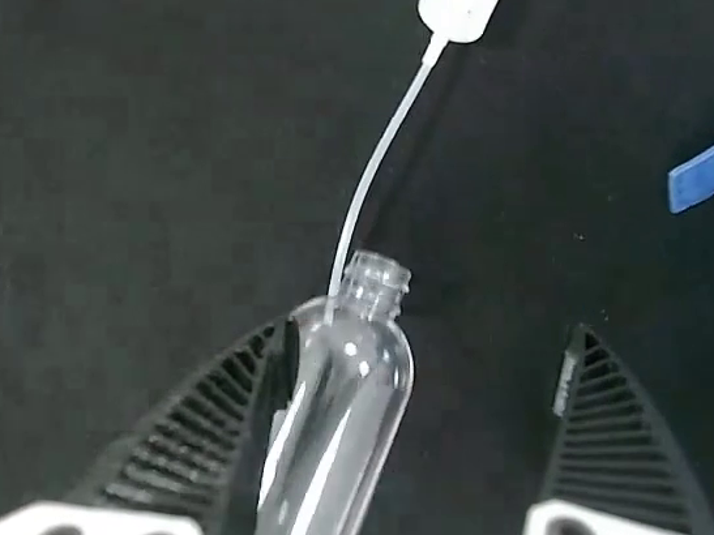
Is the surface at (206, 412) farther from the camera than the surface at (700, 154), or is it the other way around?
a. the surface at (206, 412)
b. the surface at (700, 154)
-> b
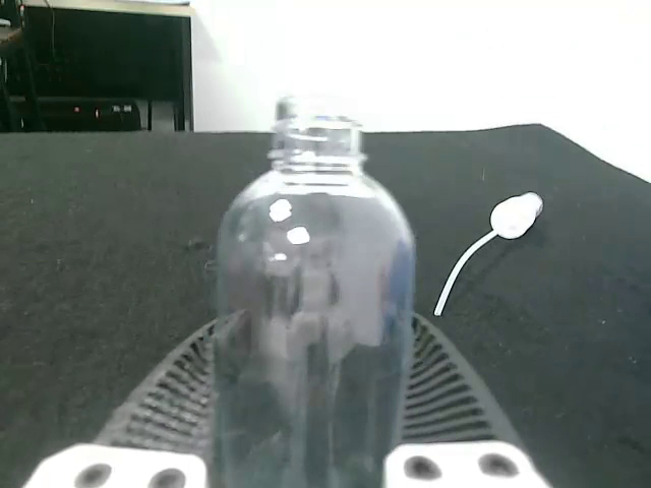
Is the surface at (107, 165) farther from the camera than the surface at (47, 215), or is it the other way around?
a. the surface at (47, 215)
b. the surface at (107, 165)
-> b
